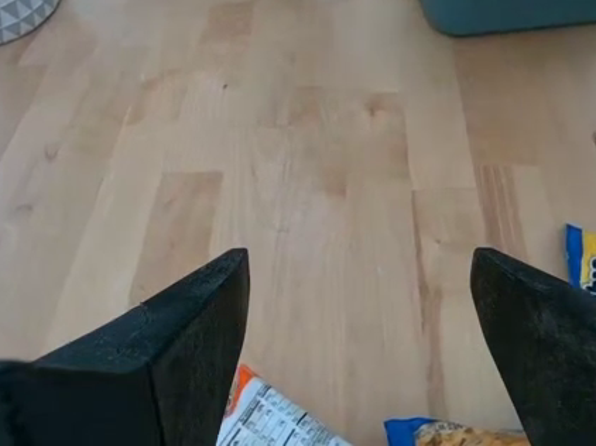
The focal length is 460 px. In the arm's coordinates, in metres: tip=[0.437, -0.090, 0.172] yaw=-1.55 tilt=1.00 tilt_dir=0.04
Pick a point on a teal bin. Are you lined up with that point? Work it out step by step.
Teal bin: pixel (531, 2)
Spot straight below the gripper: (356, 422)
Gap right in the picture ≈ 0.159 m
Gap up in the picture ≈ 0.306 m
Picture right, in the arm's axes = (cos(yaw), sin(yaw)) = (cos(-1.55), sin(-1.55)) = (0.021, -1.000)
Picture up, in the arm's axes = (-sin(yaw), cos(yaw)) = (1.000, 0.021)
Move = gap right * picture right + gap up * picture up = 0.159 * (0.021, -1.000) + 0.306 * (1.000, 0.021) = (0.309, -0.153) m
Target = tip + move = (0.437, -0.090) + (0.309, -0.153) = (0.746, -0.243) m
Distance to move = sqrt(0.309^2 + (-0.153)^2) = 0.345 m
Lined up (within 0.02 m)? 0.345 >= 0.02, so no
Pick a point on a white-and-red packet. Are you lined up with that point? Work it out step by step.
White-and-red packet: pixel (274, 419)
Spot straight below the gripper: (356, 422)
Gap right in the picture ≈ -0.039 m
Gap up in the picture ≈ -0.005 m
Picture right, in the arm's axes = (cos(yaw), sin(yaw)) = (cos(-1.55), sin(-1.55)) = (0.021, -1.000)
Picture up, in the arm's axes = (-sin(yaw), cos(yaw)) = (1.000, 0.021)
Move = gap right * picture right + gap up * picture up = -0.039 * (0.021, -1.000) + (-0.005) * (1.000, 0.021) = (-0.006, 0.039) m
Target = tip + move = (0.437, -0.090) + (-0.006, 0.039) = (0.431, -0.051) m
Distance to move = sqrt((-0.006)^2 + 0.039^2) = 0.039 m
Lined up (within 0.02 m)? 0.039 >= 0.02, so no
